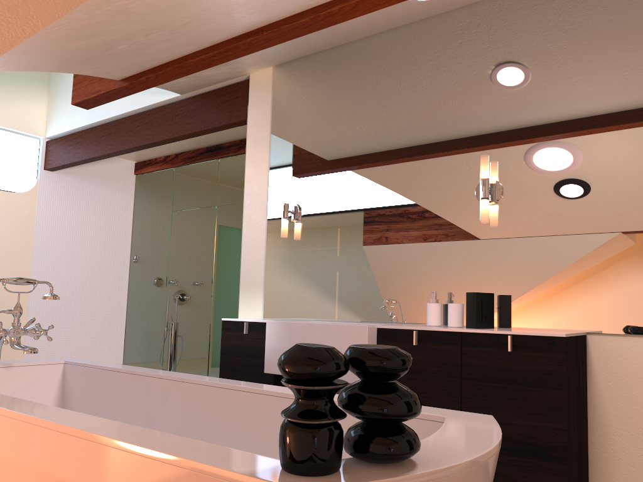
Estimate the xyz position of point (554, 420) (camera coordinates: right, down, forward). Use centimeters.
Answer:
(88, 59, 211)

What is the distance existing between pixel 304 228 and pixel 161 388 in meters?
1.52

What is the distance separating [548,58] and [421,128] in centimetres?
69

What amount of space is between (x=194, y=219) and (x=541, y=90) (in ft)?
12.4

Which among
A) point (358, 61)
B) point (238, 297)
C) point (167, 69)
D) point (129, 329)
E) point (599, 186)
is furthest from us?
point (129, 329)

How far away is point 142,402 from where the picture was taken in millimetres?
2169

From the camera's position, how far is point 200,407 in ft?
6.47

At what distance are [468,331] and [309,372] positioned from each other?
157 centimetres

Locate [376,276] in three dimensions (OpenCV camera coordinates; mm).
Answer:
(300, 72, 3037)

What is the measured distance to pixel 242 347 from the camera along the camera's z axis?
309 cm

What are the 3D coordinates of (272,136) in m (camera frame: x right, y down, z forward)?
(-0.32, -0.83, 3.63)

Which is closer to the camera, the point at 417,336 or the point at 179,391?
the point at 179,391

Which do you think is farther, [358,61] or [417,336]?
[358,61]

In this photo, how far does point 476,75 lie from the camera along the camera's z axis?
284cm

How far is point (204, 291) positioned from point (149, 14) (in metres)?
3.98

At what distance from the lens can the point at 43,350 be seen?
5385mm

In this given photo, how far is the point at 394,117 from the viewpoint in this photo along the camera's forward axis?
3.10m

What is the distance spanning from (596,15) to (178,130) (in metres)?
2.92

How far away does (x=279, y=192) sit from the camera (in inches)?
139

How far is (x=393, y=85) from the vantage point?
3.13 metres

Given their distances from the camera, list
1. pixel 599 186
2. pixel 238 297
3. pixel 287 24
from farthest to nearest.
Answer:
pixel 238 297
pixel 599 186
pixel 287 24

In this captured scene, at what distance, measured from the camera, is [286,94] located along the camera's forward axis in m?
3.61

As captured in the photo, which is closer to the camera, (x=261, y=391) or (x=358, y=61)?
(x=261, y=391)
